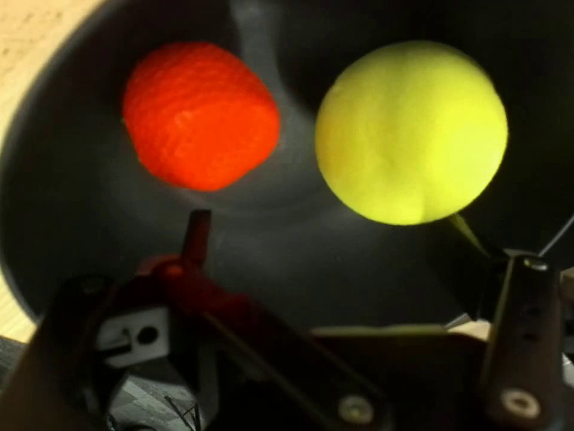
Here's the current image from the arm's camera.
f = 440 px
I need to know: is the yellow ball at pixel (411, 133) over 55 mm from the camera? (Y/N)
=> Y
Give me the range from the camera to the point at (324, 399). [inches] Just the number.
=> 2.7
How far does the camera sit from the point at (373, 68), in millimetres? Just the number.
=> 131
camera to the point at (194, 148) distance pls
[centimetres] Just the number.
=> 11.6
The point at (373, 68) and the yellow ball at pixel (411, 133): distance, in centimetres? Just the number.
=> 2.3
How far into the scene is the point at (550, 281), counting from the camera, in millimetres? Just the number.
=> 104
